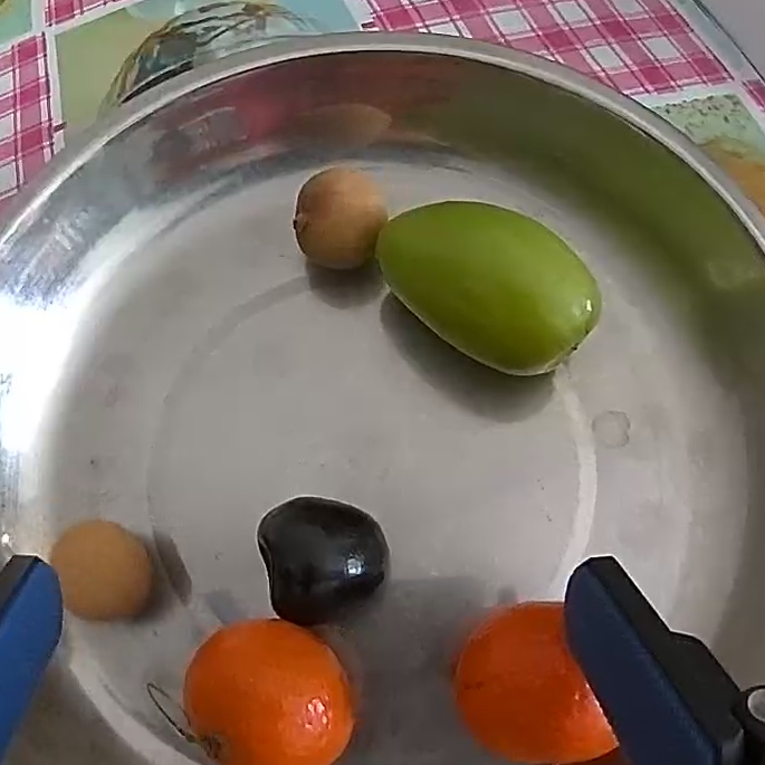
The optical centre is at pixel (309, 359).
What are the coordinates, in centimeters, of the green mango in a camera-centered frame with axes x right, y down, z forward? (4.1, -2.1, 15.1)
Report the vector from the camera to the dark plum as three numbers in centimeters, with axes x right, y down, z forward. (0.3, 3.8, 14.2)
